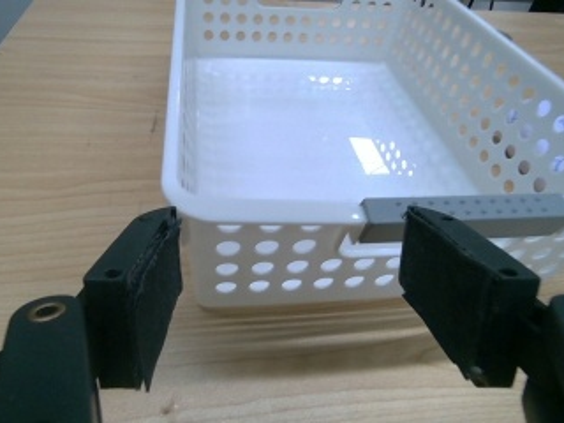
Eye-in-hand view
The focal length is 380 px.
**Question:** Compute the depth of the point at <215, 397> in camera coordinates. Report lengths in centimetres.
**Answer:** Close to 16.0 cm.

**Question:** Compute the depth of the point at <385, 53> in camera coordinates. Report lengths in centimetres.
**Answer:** Close to 38.9 cm.

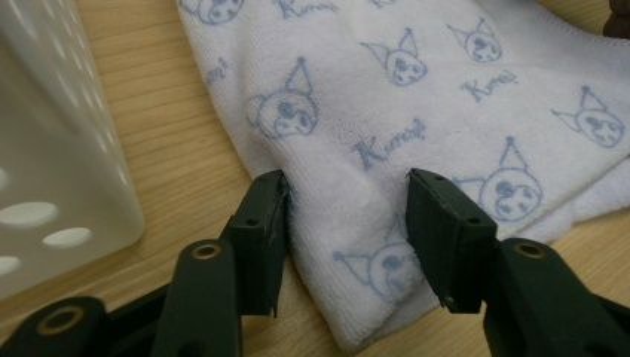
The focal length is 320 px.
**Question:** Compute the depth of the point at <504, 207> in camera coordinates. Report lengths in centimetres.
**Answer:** Close to 10.6 cm.

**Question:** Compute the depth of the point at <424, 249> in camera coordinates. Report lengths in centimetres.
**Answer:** Close to 8.0 cm.

